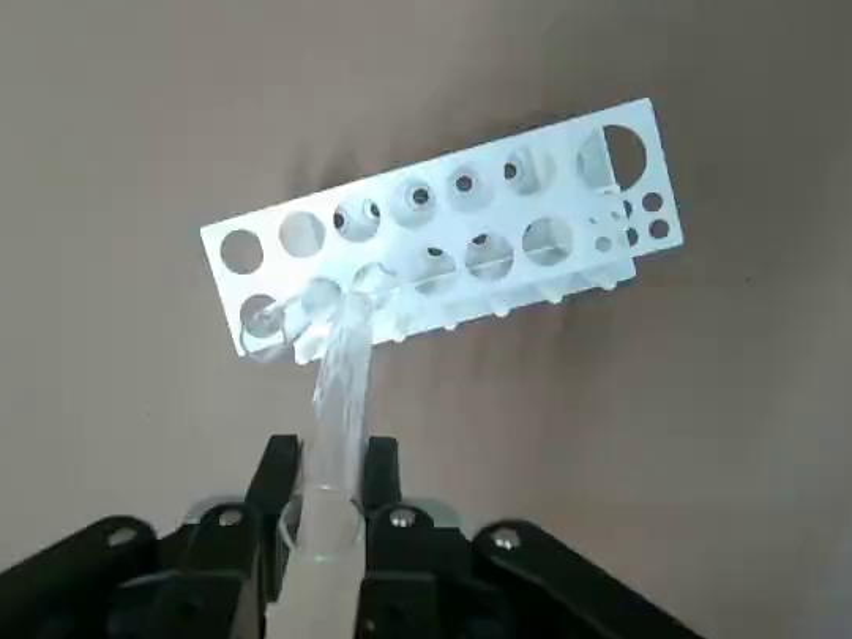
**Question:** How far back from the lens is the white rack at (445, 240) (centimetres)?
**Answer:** ~29.1 cm

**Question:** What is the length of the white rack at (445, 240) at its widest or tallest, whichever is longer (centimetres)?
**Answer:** ~22.1 cm

